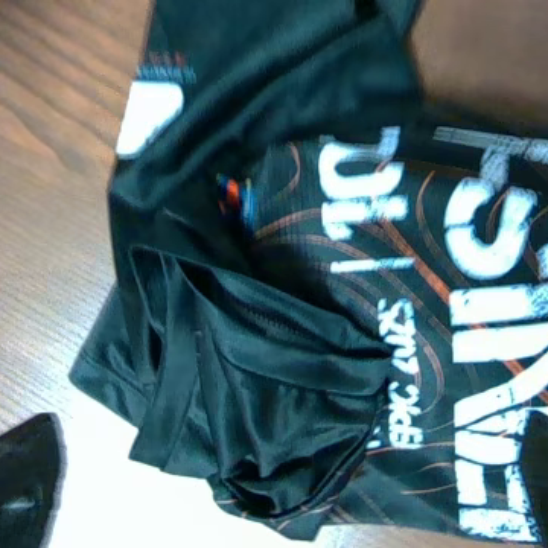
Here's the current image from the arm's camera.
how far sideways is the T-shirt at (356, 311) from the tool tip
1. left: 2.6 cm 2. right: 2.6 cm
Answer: 2
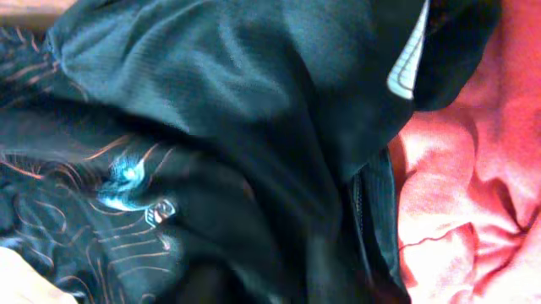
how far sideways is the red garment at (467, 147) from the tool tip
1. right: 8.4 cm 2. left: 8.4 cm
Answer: 1
